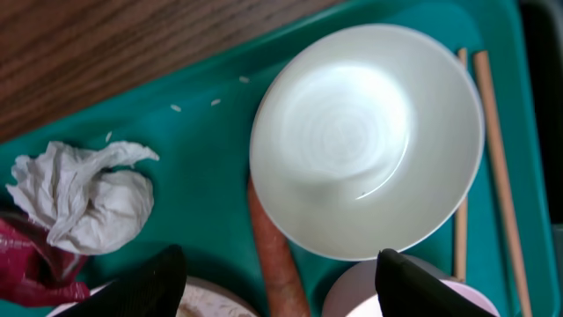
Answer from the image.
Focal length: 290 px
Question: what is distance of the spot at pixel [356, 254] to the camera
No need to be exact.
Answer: 16 centimetres

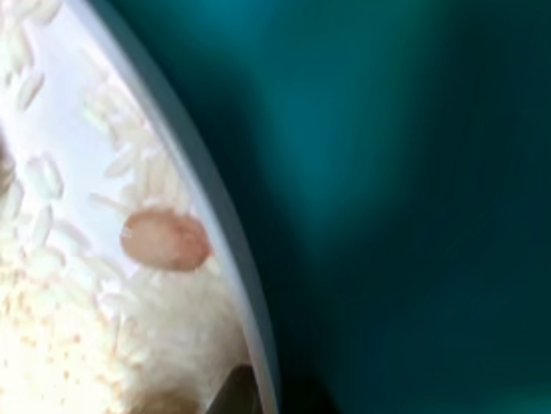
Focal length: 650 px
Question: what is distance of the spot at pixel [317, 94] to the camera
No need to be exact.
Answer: 9 centimetres

